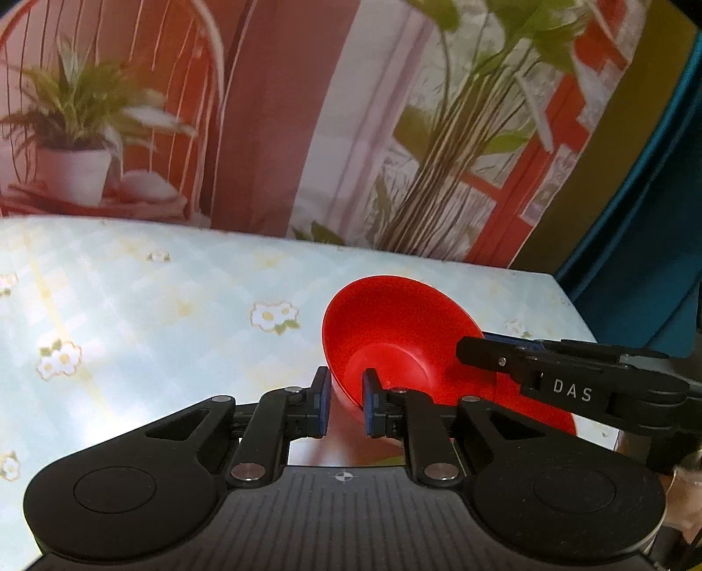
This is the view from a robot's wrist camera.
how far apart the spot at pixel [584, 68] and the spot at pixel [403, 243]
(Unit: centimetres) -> 37.5 cm
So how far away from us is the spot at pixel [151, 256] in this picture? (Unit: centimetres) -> 28.8 cm
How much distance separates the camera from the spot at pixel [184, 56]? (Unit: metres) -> 0.235 m
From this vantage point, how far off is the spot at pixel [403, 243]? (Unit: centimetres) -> 45.8 cm
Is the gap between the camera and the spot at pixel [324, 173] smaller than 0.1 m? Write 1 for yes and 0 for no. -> 0
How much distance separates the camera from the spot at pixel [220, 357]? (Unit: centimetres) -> 23.4 cm
